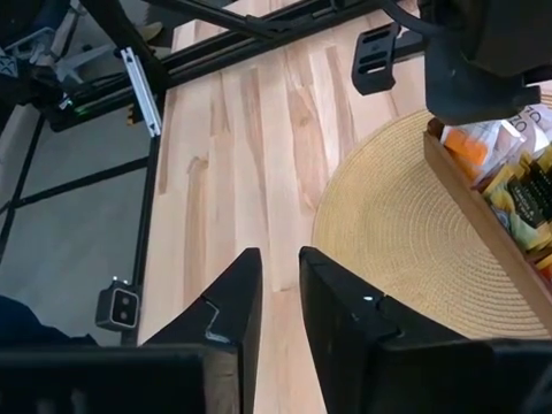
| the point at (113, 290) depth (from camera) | 17.8 inches |
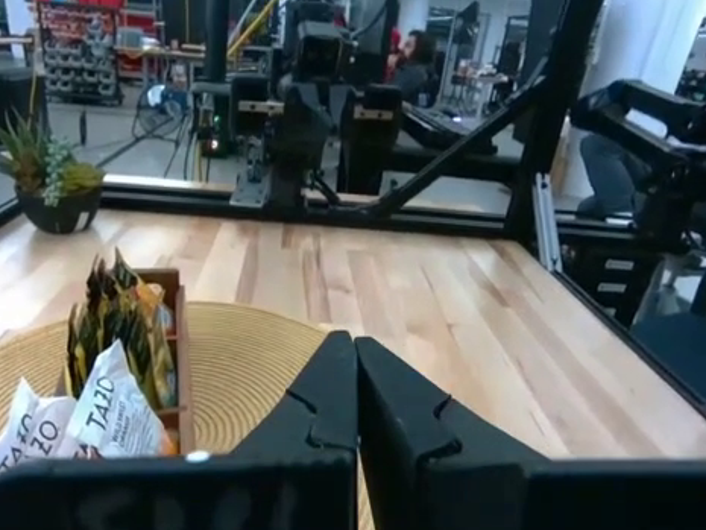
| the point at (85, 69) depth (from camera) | 162.6 inches |
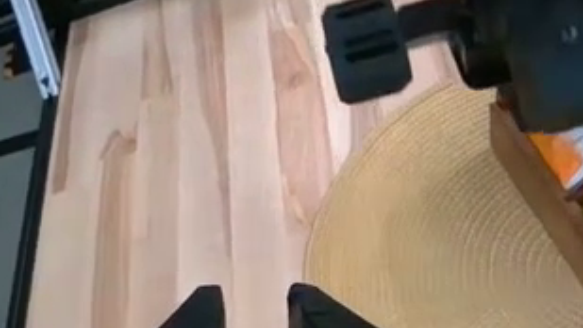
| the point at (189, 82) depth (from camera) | 23.2 inches |
